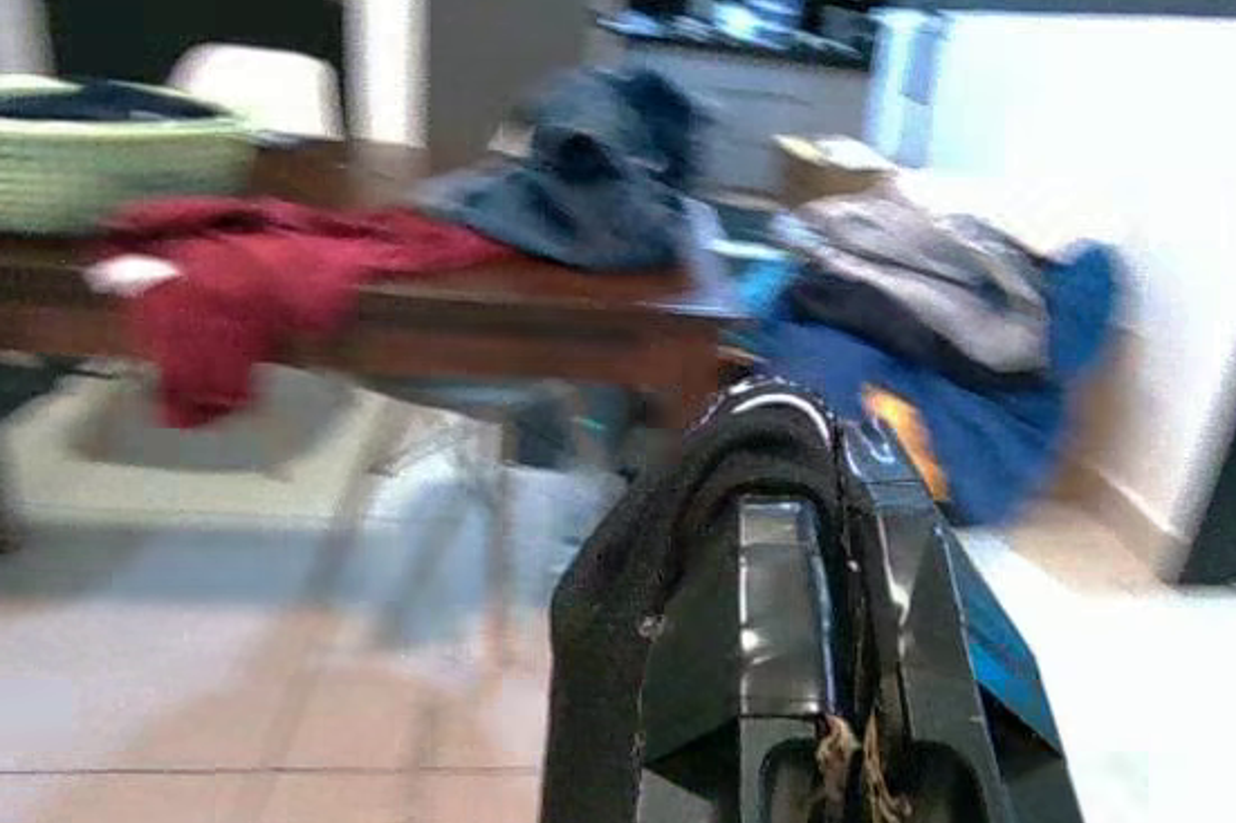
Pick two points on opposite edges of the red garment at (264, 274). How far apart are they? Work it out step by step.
Actual size ≈ 23.9 cm
Opposite edges: (133, 330), (414, 212)
Size in the image = √((414 − 133)² + (330 − 212)²) = 305 px
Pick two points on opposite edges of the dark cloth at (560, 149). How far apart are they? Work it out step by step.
Actual size ≈ 16.4 cm
Opposite edges: (545, 257), (572, 70)
Size in the image = √((572 − 545)² + (257 − 70)²) = 189 px
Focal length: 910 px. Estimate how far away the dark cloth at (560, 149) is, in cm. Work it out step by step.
Depth = focal length × actual size / size in the image = 910 × 16.4 / 189 = 79.0 cm
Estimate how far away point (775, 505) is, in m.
0.078
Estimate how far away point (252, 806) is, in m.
0.938
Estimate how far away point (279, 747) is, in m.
1.012
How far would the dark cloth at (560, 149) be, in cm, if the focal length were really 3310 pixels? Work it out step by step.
Depth = focal length × actual size / size in the image = 3310 × 16.4 / 189 = 287.2 cm
